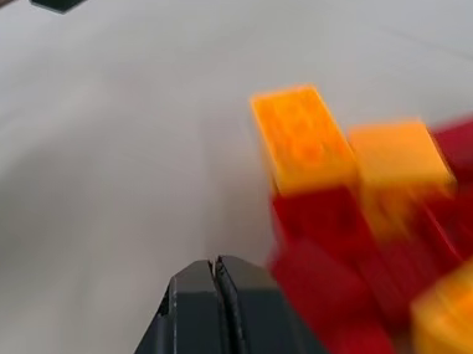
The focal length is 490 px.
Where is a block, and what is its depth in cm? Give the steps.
Pixel: (309, 154)
Edge pixels: (266, 150), (340, 130)
Apparent size = sqrt((340 - 266)**2 + (150 - 130)**2) = 77 px
Real size ~ 3.0 cm
Depth = focal length * real size / apparent size = 490 * 3.0 / 77 = 19.1 cm
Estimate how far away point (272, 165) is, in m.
0.192
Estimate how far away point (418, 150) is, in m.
0.182
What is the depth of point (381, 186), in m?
0.177
